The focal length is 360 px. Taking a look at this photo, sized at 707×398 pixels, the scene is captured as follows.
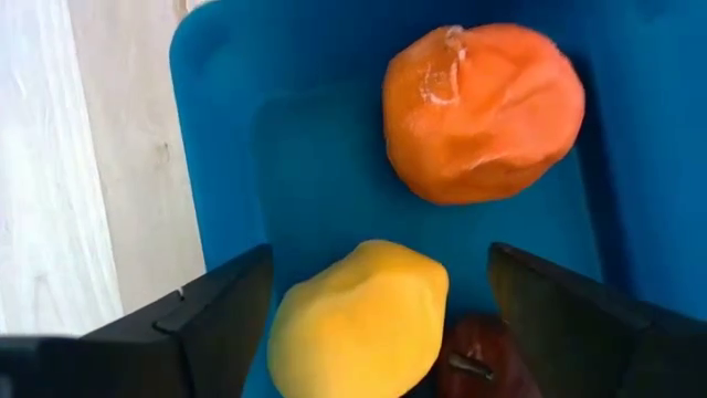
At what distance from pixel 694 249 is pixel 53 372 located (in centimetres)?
20.1

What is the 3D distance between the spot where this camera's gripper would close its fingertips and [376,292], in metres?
0.020

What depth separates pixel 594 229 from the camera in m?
0.187

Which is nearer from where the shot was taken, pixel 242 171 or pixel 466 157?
pixel 466 157

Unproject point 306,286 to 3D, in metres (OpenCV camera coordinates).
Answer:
(-0.017, 0.033, 0.132)

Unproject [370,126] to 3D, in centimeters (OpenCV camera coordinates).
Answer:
(0.9, -3.4, 17.6)

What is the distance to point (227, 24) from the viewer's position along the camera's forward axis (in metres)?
0.115

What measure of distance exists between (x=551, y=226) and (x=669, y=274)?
0.166ft

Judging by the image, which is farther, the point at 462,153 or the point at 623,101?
the point at 623,101

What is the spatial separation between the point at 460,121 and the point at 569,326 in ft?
0.225

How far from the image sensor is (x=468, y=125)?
11.7cm

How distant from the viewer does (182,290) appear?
74mm

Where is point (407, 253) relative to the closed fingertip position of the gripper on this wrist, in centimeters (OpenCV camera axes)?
(1.0, 0.3, 2.7)

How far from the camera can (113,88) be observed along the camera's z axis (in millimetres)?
165

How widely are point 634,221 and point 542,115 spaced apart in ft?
0.310

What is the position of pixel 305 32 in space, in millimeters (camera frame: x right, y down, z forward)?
(-17, -60, 132)

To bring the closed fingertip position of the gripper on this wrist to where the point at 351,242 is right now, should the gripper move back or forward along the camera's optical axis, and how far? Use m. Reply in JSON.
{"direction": "forward", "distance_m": 0.064}

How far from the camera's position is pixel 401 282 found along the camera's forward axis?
126mm

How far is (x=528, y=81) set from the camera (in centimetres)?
11.6

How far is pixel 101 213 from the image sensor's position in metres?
0.162

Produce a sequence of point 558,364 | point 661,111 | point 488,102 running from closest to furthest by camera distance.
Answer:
point 558,364, point 488,102, point 661,111

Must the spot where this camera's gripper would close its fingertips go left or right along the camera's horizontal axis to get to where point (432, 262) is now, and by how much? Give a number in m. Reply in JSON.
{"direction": "right", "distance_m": 0.021}

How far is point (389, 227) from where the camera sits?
17.6 cm

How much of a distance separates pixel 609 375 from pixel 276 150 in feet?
0.478

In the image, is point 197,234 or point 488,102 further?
point 197,234

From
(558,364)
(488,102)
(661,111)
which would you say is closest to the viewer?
(558,364)

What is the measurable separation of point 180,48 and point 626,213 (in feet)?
0.659
